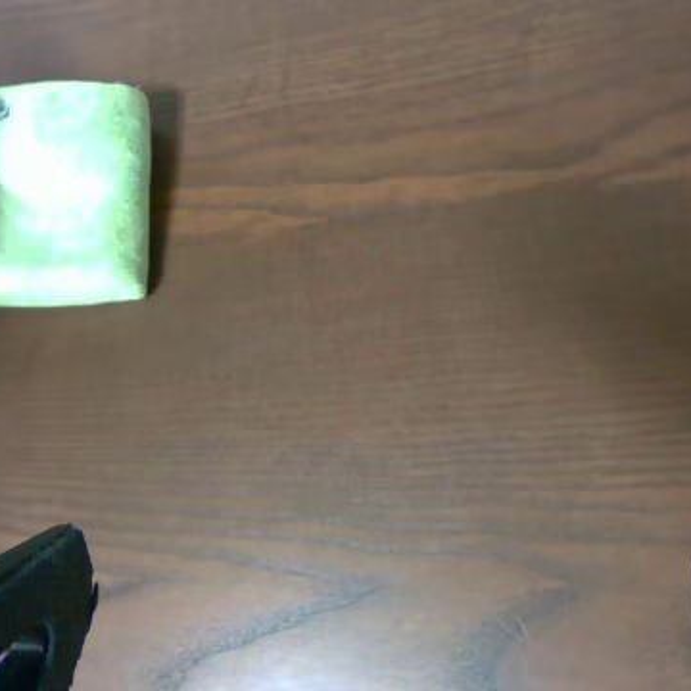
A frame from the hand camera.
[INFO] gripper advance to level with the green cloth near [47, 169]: 276 mm
